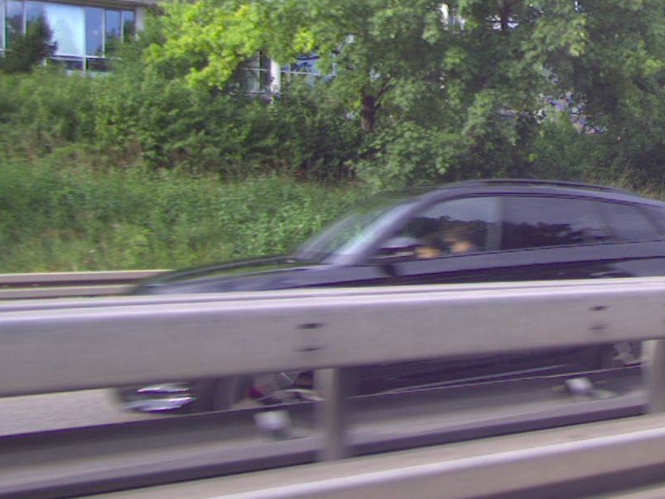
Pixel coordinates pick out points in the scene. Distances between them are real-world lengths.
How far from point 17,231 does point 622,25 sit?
11.5 metres

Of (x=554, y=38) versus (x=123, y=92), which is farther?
(x=123, y=92)

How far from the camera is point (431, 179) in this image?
1676cm

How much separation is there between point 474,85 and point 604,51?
2670 mm

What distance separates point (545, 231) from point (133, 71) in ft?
61.4

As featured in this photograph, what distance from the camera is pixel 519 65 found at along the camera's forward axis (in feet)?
48.0

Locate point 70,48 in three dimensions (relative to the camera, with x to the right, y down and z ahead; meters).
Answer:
(-9.61, -7.36, 32.93)

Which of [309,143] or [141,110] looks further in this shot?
[309,143]

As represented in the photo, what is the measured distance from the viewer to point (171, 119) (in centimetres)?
2151

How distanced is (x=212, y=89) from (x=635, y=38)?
1356 cm

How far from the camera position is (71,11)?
33.1m

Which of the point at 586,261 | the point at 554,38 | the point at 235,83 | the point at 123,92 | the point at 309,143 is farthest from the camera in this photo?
the point at 235,83

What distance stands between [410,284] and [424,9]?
39.2ft

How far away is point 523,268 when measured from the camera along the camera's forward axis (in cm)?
273

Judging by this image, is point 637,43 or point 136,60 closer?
point 637,43

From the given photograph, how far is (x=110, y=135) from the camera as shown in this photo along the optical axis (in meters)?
21.1

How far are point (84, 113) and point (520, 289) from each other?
19.8 meters

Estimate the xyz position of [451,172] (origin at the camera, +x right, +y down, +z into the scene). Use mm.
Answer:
(2503, -1551, 16798)

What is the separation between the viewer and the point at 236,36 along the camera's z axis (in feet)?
66.9

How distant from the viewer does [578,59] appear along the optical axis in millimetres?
18337

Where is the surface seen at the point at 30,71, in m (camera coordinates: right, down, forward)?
(-7.34, -4.34, 22.04)

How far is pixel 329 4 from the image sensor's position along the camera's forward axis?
14.5 metres

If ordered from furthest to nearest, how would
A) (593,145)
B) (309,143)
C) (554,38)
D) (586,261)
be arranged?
1. (593,145)
2. (309,143)
3. (554,38)
4. (586,261)
